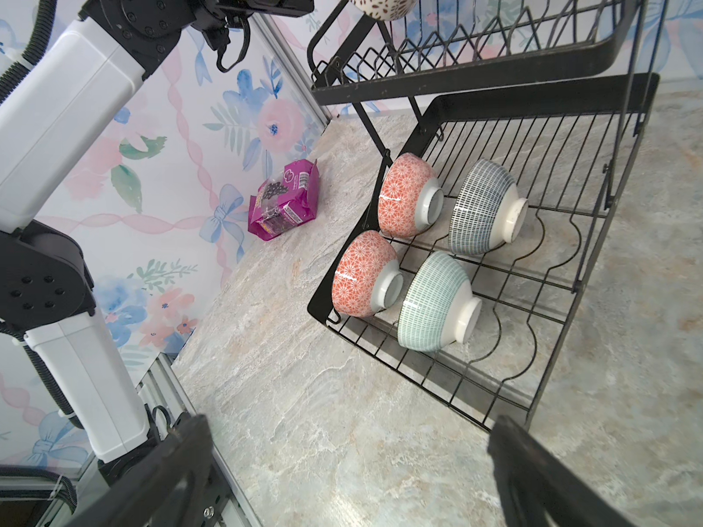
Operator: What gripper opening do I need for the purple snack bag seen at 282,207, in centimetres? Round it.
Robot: 12 centimetres
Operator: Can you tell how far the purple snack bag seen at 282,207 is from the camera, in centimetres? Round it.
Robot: 61 centimetres
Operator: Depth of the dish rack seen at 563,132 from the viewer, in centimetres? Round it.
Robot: 42 centimetres
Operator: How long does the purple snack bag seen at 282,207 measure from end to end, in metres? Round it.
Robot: 0.17 metres
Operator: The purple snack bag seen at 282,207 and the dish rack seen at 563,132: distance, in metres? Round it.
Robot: 0.49 metres
